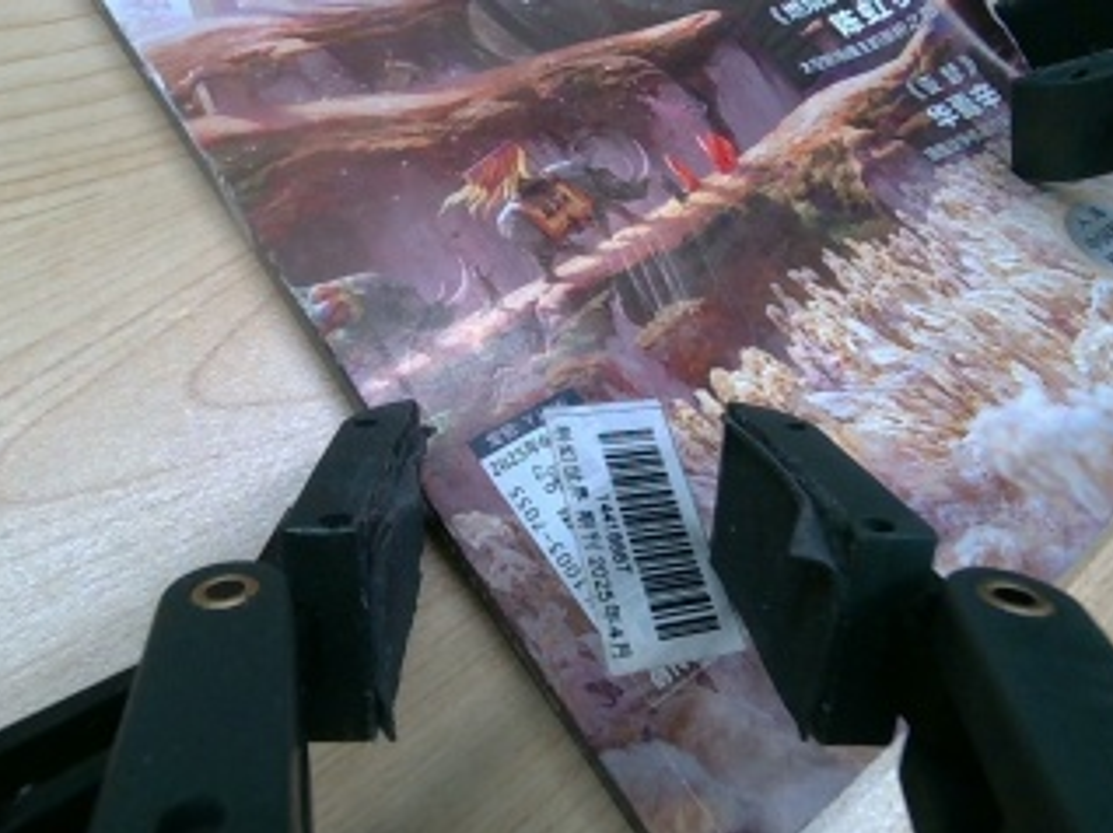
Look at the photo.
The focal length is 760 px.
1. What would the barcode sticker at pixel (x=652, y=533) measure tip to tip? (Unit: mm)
35 mm.
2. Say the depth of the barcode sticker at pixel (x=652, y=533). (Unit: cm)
9.8 cm.
